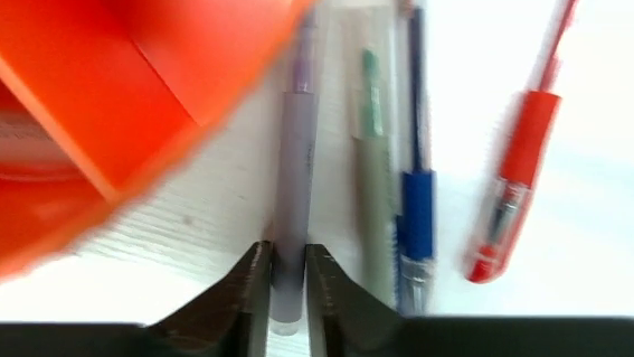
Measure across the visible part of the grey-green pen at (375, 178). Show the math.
Physical span ~ 1.1 cm
Edge pixels: (358, 180), (391, 178)
Span in pixels = sqrt((391 - 358)**2 + (180 - 178)**2) = 33 px
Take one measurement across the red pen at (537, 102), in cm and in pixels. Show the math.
Physical span ~ 1.0 cm
Edge pixels: (524, 97), (556, 109)
Span in pixels = sqrt((556 - 524)**2 + (109 - 97)**2) = 34 px
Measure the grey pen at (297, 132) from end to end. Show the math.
Physical span ~ 10.7 cm
Edge pixels: (282, 332), (307, 12)
Span in pixels = sqrt((307 - 282)**2 + (332 - 12)**2) = 321 px
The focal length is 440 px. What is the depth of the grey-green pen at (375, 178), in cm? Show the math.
Distance = focal length * physical span / span in pixels = 440 * 1.1 / 33 = 14.7 cm
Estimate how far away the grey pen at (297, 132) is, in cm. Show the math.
Distance = focal length * physical span / span in pixels = 440 * 10.7 / 321 = 14.7 cm
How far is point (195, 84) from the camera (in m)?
0.133
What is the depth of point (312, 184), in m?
0.146
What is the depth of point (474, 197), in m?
0.150
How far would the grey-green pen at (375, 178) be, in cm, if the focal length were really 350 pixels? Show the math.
Distance = focal length * physical span / span in pixels = 350 * 1.1 / 33 = 11.7 cm
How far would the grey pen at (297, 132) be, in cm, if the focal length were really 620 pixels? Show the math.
Distance = focal length * physical span / span in pixels = 620 * 10.7 / 321 = 20.7 cm
